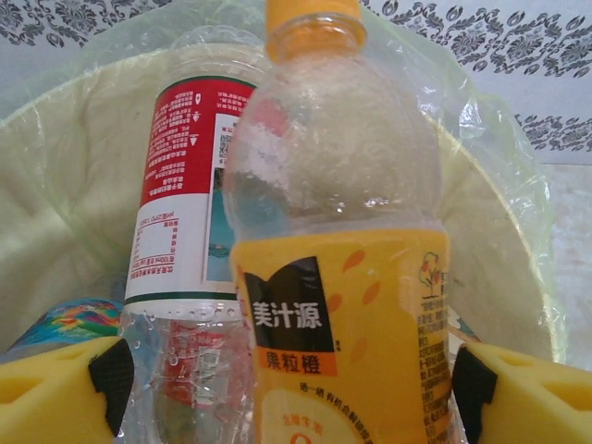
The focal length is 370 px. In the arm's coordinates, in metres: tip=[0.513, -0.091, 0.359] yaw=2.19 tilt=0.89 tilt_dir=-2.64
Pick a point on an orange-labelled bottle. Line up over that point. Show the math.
Orange-labelled bottle: pixel (342, 277)
Spot straight below the gripper: (292, 357)
Offset right in the picture ≈ 0.006 m
Offset up in the picture ≈ 0.013 m
Picture right, in the arm's axes = (cos(yaw), sin(yaw)) = (cos(2.19), sin(2.19)) = (-0.580, 0.814)
Picture up, in the arm's axes = (-sin(yaw), cos(yaw)) = (-0.814, -0.580)
Move = offset right × picture right + offset up × picture up = 0.006 × (-0.580, 0.814) + 0.013 × (-0.814, -0.580) = (-0.014, -0.003) m
New position = tip + move = (0.513, -0.091) + (-0.014, -0.003) = (0.499, -0.094) m
Distance to move = √((-0.014)² + (-0.003)²) = 0.014 m
Lined up before moving (within 0.02 m)? 0.014 < 0.02, so yes
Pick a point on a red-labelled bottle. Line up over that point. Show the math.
Red-labelled bottle: pixel (185, 185)
Spot straight below the gripper: (292, 357)
Offset right in the picture ≈ -0.036 m
Offset up in the picture ≈ 0.059 m
Picture right, in the arm's axes = (cos(yaw), sin(yaw)) = (cos(2.19), sin(2.19)) = (-0.580, 0.814)
Picture up, in the arm's axes = (-sin(yaw), cos(yaw)) = (-0.814, -0.580)
Move = offset right × picture right + offset up × picture up = -0.036 × (-0.580, 0.814) + 0.059 × (-0.814, -0.580) = (-0.027, -0.064) m
New position = tip + move = (0.513, -0.091) + (-0.027, -0.064) = (0.486, -0.155) m
Distance to move = √((-0.027)² + (-0.064)²) = 0.069 m
Lined up before moving (within 0.02 m)? 0.069 ≥ 0.02, so no
